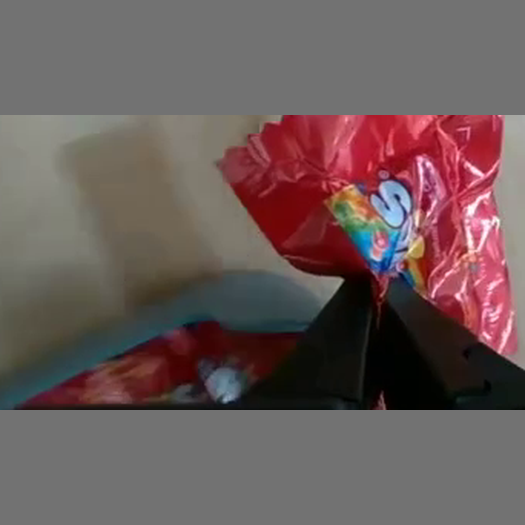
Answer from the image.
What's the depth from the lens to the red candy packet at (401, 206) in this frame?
~10.2 cm
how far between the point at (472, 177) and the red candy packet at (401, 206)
~2.2 cm
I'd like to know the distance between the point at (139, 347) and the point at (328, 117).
~16.2 cm
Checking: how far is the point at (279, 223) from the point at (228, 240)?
~13.5 cm
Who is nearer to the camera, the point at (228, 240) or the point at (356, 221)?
the point at (356, 221)
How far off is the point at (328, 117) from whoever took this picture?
~9.1 cm
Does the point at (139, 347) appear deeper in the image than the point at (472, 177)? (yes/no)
yes
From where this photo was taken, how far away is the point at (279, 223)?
~9.9 cm
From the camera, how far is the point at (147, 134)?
~21.6 cm
